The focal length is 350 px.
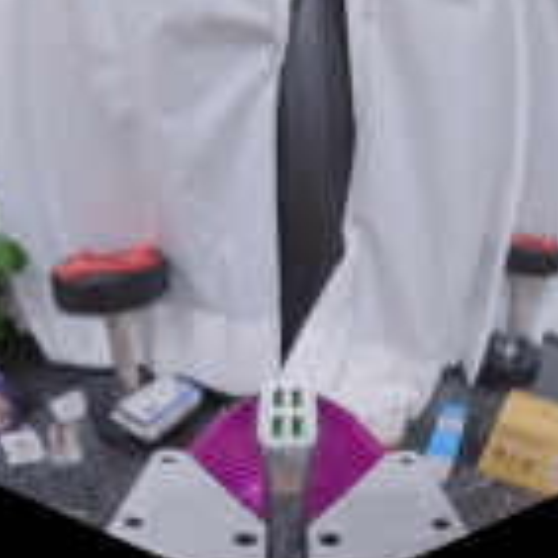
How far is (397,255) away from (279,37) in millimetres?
301

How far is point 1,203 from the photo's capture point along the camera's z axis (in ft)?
1.301

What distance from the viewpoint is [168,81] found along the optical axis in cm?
30.6

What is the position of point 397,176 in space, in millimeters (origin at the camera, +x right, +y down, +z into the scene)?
(138, -120, 376)

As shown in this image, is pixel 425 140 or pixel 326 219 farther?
pixel 326 219

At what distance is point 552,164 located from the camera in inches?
18.10

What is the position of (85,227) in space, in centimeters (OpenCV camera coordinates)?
(-28.6, -7.3, 44.9)

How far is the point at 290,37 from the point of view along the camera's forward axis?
1.147 feet

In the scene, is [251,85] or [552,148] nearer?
[251,85]

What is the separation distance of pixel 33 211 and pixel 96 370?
1.145 feet

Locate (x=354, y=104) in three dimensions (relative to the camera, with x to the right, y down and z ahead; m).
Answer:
(0.091, -0.213, 0.380)

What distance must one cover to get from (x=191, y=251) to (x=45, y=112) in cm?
30.1

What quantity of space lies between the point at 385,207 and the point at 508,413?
29.7cm

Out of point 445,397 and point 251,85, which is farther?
point 445,397

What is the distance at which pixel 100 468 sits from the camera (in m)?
0.376

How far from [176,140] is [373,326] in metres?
0.332

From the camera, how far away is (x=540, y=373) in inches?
20.75

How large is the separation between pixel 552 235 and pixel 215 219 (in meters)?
0.603

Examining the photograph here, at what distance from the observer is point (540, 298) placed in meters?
0.557

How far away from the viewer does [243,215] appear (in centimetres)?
40.1

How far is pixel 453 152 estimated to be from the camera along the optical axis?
0.338 meters
